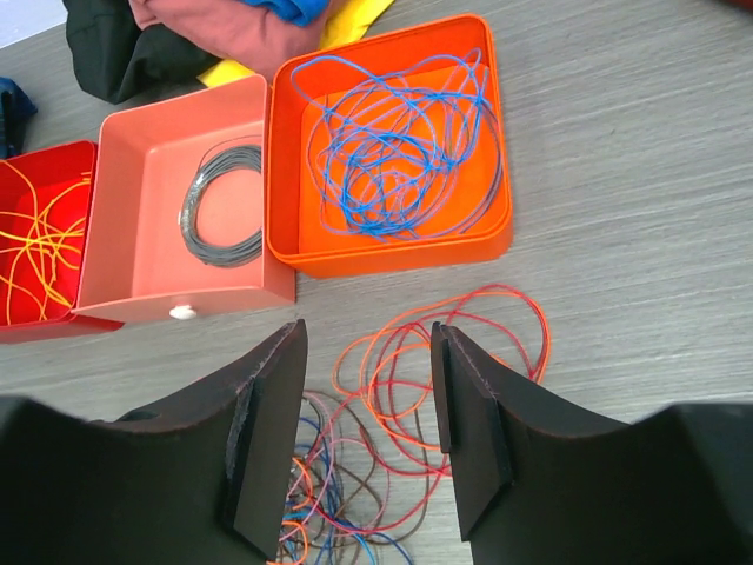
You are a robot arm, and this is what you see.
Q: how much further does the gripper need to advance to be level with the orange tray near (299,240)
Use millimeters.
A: Something like 209 mm.
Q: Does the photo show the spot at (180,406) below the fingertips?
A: Yes.
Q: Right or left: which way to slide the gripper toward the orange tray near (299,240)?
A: Left, that's it.
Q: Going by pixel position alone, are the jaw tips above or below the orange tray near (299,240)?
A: The jaw tips appear below the orange tray near (299,240) in the shot.
